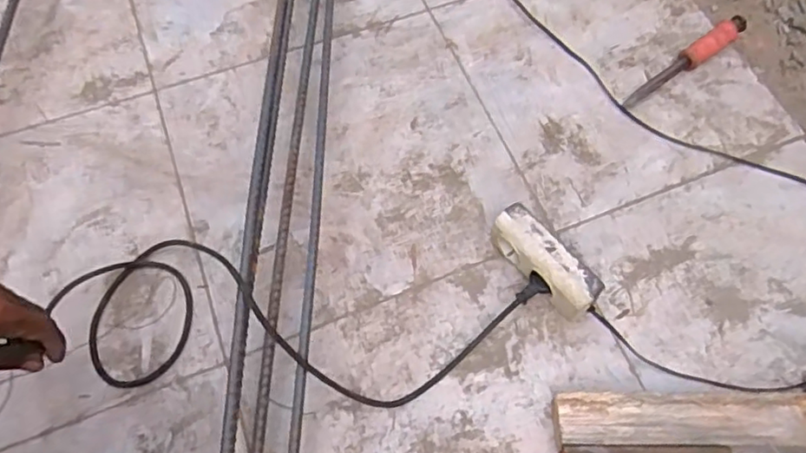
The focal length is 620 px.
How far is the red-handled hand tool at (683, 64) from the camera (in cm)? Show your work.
Edges: (623, 107), (745, 19)
Physical size across the view ≈ 20.9 cm
Size in pixels = √((745 − 623)² + (107 − 19)²) = 150 px
Distance from the camera = focal length × physical size / size in pixels = 620 × 20.9 / 150 = 86.4 cm
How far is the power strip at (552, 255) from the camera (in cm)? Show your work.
Edges: (497, 216), (591, 306)
Physical size across the view ≈ 14.5 cm
Size in pixels = √((591 − 497)² + (306 − 216)²) = 130 px
Distance from the camera = focal length × physical size / size in pixels = 620 × 14.5 / 130 = 69.2 cm
